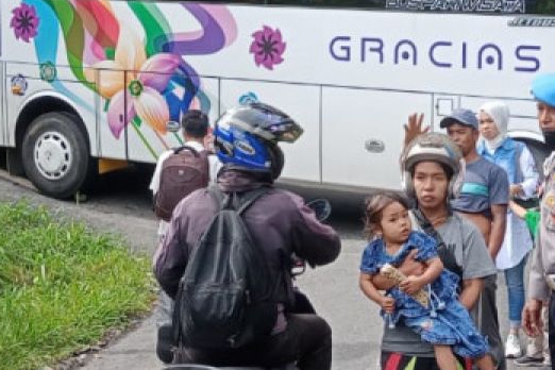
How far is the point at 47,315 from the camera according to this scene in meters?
8.26

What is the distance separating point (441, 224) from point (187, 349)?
4.11 feet

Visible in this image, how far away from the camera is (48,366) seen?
7.68 m

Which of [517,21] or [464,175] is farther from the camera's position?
[517,21]

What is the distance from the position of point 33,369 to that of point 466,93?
502cm

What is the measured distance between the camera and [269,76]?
1189cm

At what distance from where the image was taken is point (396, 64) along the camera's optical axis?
11.2 m

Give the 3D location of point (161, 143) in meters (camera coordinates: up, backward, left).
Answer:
(0.45, -12.55, 1.21)

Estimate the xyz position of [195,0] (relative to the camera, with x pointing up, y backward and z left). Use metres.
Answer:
(1.92, -12.28, 0.85)

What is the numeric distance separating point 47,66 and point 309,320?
876 centimetres

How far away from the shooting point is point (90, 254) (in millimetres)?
9930

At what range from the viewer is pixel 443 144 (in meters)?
5.08

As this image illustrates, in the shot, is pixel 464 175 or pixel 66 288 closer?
pixel 464 175

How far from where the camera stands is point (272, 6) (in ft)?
39.0

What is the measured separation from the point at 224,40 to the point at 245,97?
0.65 meters

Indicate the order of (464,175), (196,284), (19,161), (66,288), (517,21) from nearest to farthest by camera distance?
(196,284) → (464,175) → (66,288) → (517,21) → (19,161)

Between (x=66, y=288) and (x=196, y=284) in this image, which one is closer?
(x=196, y=284)

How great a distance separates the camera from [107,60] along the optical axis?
12.8 meters

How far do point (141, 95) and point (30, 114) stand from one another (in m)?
1.65

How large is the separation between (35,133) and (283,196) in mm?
9118

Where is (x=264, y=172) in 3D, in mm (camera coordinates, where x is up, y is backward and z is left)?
(49, -4685, 51)

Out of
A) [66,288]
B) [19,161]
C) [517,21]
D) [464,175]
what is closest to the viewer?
[464,175]

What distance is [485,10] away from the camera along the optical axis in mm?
10773
